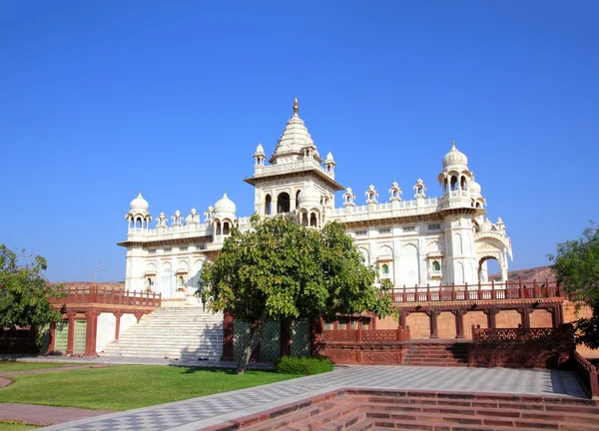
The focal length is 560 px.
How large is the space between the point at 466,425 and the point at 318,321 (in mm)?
11602

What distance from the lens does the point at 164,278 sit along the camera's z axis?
165 ft

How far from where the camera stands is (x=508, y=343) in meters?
21.6

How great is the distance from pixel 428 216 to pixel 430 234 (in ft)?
4.25

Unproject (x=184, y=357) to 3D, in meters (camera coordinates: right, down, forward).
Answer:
(-5.72, 7.06, 27.69)

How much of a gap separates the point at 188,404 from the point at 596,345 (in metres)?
14.2

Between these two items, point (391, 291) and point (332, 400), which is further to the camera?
point (391, 291)

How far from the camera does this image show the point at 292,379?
17.3 m

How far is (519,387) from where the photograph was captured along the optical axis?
14.8 metres

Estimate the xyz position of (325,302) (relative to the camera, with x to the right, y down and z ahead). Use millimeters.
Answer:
(968, 3195, 20406)

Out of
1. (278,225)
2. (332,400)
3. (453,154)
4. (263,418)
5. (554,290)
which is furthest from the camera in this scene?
(453,154)

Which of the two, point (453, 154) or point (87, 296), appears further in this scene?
point (453, 154)

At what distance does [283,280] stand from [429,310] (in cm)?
1457

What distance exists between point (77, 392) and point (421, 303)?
2044 cm

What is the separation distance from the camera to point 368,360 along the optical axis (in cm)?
2284

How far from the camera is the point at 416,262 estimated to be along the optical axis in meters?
40.0

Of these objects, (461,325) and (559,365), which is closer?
(559,365)

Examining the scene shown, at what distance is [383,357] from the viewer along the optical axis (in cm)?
2275

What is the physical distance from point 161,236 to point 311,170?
15.5 metres

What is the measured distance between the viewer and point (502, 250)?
3888 centimetres

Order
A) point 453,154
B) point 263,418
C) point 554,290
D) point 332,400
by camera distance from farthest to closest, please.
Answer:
point 453,154
point 554,290
point 332,400
point 263,418

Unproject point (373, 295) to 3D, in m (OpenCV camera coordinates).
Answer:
(2.76, 2.98, 20.67)

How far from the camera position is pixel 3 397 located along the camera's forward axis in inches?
565
